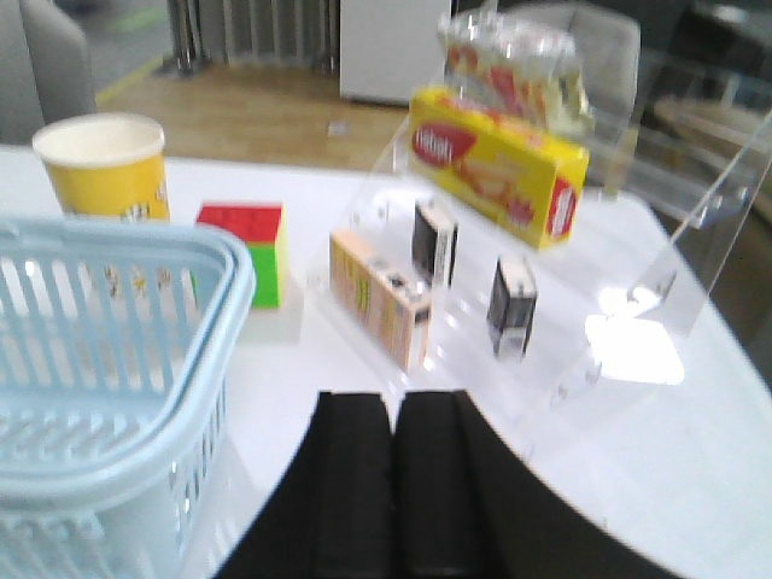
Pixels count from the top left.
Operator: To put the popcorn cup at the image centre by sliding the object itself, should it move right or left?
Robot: right
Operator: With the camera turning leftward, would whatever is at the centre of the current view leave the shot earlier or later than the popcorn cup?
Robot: earlier
